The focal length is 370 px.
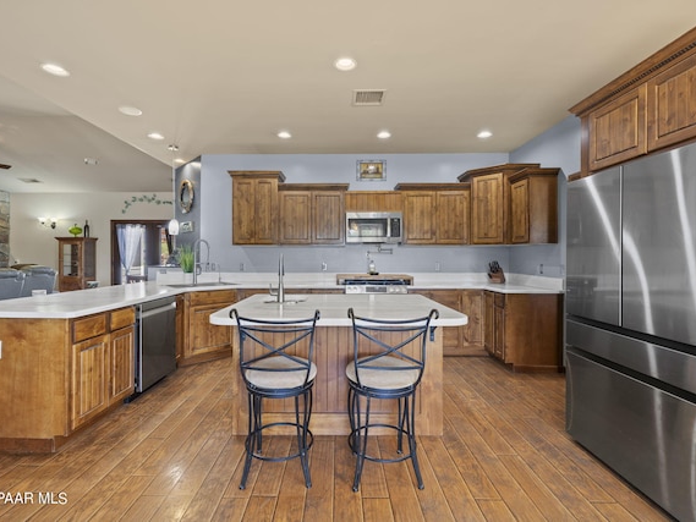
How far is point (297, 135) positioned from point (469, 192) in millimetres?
2370

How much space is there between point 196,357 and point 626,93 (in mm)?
4436

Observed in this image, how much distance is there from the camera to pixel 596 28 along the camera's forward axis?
2434 mm

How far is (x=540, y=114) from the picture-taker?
12.9ft

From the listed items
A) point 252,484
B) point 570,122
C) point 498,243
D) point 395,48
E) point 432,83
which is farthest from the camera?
point 498,243

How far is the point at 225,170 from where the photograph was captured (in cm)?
537

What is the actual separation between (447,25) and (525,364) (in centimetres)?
337

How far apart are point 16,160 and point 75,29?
6.66 meters

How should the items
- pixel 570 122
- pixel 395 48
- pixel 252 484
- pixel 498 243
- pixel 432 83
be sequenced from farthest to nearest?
pixel 498 243, pixel 570 122, pixel 432 83, pixel 395 48, pixel 252 484

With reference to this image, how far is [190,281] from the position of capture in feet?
15.9

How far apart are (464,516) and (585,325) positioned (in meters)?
1.37

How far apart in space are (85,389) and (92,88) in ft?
8.34

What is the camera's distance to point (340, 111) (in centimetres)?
378

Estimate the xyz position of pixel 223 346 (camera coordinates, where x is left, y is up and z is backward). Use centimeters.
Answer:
(152, -104, -449)

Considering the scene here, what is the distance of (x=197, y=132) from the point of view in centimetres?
437

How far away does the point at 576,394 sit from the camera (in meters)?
2.46

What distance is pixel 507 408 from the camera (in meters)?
3.11

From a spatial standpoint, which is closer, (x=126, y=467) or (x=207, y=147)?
(x=126, y=467)

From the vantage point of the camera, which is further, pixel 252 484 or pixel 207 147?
pixel 207 147

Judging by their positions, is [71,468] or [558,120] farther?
[558,120]

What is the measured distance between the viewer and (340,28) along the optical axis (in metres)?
2.41

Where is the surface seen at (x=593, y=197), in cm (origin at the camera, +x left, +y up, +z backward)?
(-147, 38, -228)

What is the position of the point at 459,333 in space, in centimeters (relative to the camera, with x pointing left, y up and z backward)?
(-137, -89, -466)
